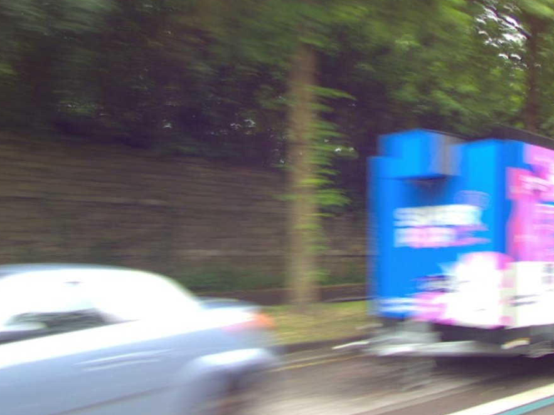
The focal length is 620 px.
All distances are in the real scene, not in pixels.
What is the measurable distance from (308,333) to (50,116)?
739cm

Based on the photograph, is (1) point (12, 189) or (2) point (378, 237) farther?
(1) point (12, 189)

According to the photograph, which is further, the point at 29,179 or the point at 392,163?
the point at 29,179

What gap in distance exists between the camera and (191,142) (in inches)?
604

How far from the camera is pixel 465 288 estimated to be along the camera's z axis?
6.86m

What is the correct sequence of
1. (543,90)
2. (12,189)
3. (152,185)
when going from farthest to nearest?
(543,90)
(152,185)
(12,189)

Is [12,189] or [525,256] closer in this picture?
[525,256]

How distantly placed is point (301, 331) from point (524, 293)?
127 inches

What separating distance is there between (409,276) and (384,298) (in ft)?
1.48

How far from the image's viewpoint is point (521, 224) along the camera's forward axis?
6614mm

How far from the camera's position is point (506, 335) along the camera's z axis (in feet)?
21.3

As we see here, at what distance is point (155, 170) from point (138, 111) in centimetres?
171

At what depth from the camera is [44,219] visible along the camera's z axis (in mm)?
12470

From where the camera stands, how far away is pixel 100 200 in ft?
43.8

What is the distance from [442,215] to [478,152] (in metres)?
0.79

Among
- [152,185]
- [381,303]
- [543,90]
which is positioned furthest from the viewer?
[543,90]

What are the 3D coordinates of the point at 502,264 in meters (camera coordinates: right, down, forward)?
(2.35, 0.58, 6.58)

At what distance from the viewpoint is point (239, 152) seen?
675 inches

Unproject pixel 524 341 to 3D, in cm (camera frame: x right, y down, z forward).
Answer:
(259, 135, 655)

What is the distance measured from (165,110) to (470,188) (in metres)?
9.89

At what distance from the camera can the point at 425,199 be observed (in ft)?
24.1

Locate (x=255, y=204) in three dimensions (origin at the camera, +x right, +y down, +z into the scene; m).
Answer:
(-0.57, -0.08, 16.28)

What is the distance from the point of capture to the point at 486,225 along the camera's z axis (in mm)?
6722
